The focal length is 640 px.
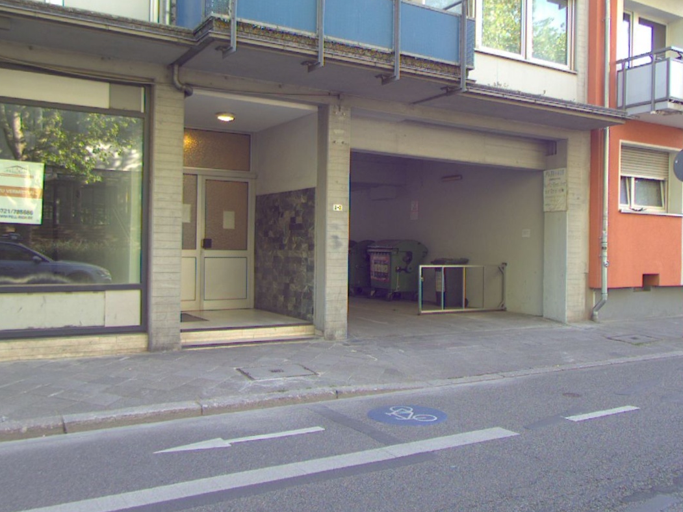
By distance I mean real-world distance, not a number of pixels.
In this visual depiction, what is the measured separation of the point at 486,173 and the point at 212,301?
669cm

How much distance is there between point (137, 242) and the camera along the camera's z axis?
8.10 meters

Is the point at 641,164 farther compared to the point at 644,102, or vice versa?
the point at 641,164

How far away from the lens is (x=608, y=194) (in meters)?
12.6

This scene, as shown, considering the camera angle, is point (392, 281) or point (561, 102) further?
point (392, 281)

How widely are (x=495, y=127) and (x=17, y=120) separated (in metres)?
7.79

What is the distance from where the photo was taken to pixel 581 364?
8619 millimetres

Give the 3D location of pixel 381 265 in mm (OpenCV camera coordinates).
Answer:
(950, 214, 15507)

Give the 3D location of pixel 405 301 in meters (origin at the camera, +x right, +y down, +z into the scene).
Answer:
(1.40, 0.96, 14.06)

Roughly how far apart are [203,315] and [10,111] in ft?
12.4

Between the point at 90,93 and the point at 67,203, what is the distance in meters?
6.21

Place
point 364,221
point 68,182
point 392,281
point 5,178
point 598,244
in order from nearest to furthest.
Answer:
point 5,178 → point 598,244 → point 68,182 → point 392,281 → point 364,221

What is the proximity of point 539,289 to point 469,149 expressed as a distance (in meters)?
3.09

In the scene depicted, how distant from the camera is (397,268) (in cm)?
1536

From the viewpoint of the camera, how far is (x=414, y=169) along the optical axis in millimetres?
16222

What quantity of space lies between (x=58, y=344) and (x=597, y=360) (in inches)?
277

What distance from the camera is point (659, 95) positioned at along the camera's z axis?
1182 cm

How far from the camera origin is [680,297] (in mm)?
14335

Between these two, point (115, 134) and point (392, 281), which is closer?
point (115, 134)

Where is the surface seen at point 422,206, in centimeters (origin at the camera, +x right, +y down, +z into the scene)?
(201, -119, 1595)

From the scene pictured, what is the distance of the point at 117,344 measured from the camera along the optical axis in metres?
7.91

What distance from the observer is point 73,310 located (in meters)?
7.71

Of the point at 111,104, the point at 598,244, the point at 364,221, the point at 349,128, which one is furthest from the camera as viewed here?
the point at 364,221
